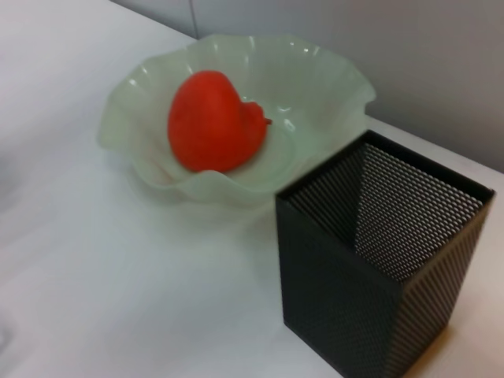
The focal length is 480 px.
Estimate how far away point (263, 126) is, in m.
0.41
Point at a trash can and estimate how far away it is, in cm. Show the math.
Position in the image: (379, 228)
Edge pixels: (316, 352), (414, 153)
Size in pixels = sqrt((414 - 316)^2 + (352 - 153)^2) = 222 px
Actual size: about 12.7 cm
Depth = focal length * actual size / size in pixels = 480 * 12.7 / 222 = 27.5 cm
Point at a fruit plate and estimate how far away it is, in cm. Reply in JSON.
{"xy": [310, 90], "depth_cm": 43.5}
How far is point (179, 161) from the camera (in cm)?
39.8
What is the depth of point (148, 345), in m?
0.29
